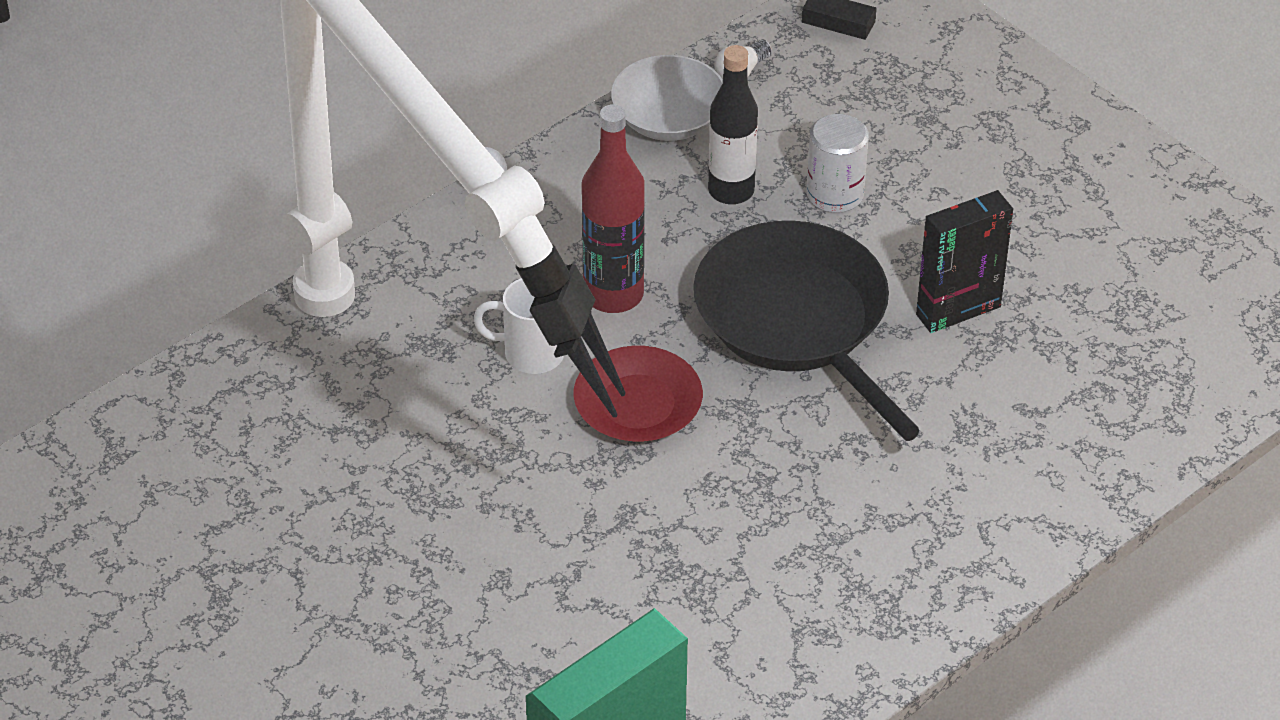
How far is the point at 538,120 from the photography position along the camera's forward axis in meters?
5.118

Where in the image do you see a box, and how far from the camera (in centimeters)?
(840,16), 422.2 centimeters

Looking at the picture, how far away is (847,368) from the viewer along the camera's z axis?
3755 mm

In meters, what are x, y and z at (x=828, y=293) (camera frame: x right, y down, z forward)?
(0.234, -0.083, 3.902)

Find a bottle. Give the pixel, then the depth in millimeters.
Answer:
(733, 133), 3923 millimeters

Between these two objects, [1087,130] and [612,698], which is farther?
[1087,130]

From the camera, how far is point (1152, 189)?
158.89 inches

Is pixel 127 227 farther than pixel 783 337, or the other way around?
pixel 127 227

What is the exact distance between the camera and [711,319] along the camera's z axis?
3.851 meters

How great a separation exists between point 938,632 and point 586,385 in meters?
0.542

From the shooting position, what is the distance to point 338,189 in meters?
5.006

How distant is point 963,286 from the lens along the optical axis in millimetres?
3826

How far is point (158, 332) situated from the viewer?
4.792 meters

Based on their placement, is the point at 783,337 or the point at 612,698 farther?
the point at 783,337

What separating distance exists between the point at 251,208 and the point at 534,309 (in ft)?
5.576

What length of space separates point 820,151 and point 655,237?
23.6cm

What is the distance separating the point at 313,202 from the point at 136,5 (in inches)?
66.10

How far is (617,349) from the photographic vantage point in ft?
12.515

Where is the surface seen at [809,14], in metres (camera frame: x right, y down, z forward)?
(0.229, -0.467, 4.237)
